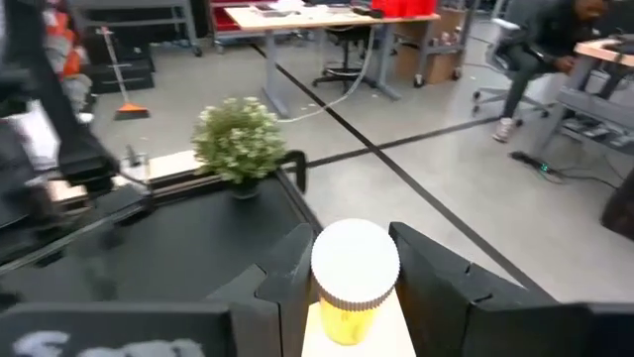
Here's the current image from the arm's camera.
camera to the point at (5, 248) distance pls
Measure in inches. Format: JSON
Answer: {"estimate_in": 10}
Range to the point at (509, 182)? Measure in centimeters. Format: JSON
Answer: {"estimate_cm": 219}
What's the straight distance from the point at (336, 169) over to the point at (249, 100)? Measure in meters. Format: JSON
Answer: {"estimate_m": 1.66}
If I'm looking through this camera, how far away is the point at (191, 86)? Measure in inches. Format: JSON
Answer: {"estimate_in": 132}
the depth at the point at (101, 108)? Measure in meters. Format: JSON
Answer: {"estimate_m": 2.88}
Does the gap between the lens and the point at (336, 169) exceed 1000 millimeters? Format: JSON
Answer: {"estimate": true}
